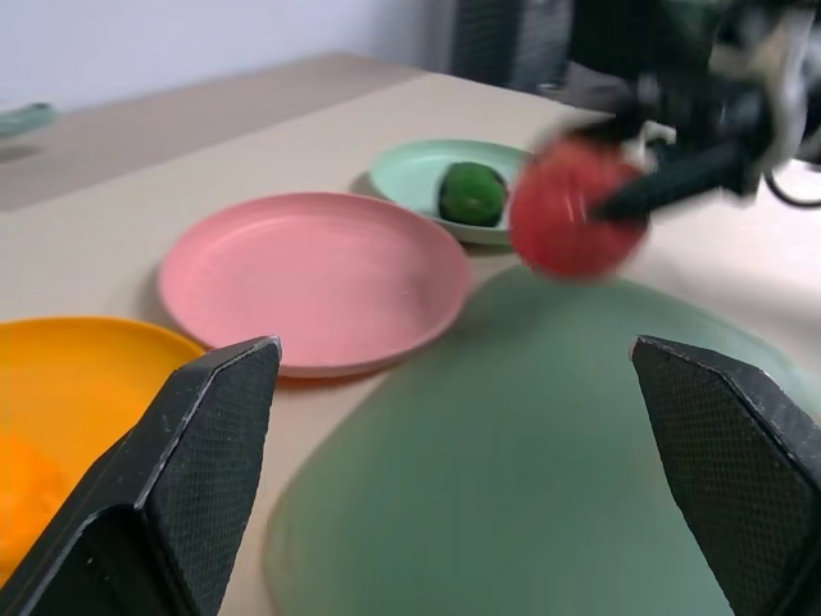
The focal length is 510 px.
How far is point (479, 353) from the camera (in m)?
0.298
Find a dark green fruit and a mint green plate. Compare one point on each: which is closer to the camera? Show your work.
Dark green fruit: at (472, 193), depth ~ 37.3 cm
Mint green plate: at (417, 180), depth ~ 48.0 cm
Depths: 37.3 < 48.0
Closer to the camera: dark green fruit
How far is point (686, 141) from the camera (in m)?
0.256
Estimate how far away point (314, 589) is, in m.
0.187
